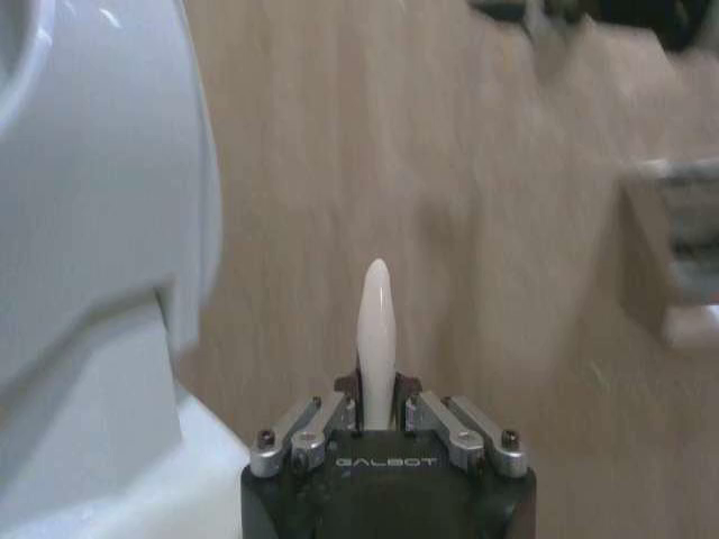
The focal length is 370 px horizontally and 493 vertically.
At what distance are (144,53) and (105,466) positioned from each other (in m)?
0.170

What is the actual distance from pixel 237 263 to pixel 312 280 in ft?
0.422

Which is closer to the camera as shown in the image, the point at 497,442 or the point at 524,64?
the point at 497,442

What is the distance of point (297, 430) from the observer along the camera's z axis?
5.30 inches

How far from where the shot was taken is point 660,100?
0.394m

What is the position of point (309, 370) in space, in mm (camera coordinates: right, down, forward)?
(-80, 109, 553)

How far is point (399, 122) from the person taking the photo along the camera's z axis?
0.475m

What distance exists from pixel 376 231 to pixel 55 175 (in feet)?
1.225

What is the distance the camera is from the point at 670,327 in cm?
34.7

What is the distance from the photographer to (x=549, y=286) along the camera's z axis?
1.457 feet

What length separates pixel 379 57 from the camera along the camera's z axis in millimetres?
474

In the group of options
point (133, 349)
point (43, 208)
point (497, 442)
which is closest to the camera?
point (497, 442)

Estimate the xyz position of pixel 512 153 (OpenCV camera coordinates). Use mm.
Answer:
(183, -110, 440)

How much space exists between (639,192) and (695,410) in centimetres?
20.0

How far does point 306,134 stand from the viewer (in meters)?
0.514

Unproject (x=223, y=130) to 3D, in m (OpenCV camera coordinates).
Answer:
(-0.211, -0.164, 0.552)

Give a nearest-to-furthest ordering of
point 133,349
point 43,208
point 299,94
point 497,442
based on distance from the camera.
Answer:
point 497,442 → point 43,208 → point 133,349 → point 299,94

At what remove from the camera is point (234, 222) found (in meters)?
0.563

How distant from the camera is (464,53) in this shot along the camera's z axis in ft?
1.459

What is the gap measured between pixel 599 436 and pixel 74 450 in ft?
1.703

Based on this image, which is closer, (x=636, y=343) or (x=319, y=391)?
(x=636, y=343)

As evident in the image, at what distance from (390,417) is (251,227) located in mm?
433

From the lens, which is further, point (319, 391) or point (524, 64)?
point (319, 391)
